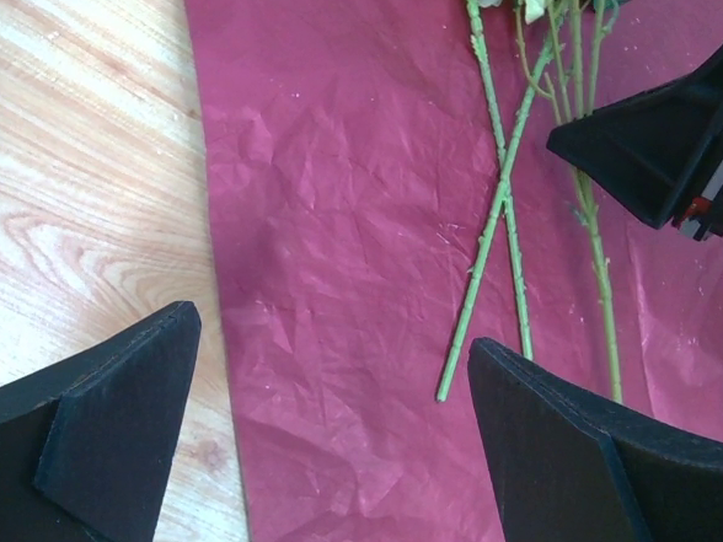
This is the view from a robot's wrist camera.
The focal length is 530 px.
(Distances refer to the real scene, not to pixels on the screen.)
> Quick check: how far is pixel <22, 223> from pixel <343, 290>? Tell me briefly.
My estimate is 146 millimetres.
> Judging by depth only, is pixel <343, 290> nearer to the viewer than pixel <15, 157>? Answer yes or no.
No.
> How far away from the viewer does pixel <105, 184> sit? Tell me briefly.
That's 224 millimetres.
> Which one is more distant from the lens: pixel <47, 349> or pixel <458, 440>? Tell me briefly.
Pixel <458, 440>.
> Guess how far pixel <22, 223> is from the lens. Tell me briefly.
About 209 millimetres from the camera.
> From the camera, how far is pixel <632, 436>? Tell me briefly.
Depth: 80 millimetres.
